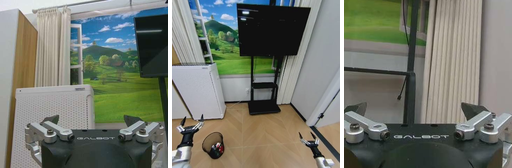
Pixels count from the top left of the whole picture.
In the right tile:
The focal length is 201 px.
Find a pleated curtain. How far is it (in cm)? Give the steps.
Location: (455, 27)
Endpoints: (434, 28), (480, 31)
Span in the image = sqrt((480 - 434)**2 + (31 - 28)**2) = 46 px
Actual span ~ 31.2 cm
Distance from the camera = focal length * actual span / span in the image = 201 * 31.2 / 46 = 136.3 cm
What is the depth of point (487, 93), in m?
1.265
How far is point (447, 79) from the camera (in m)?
1.318
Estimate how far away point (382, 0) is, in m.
1.434
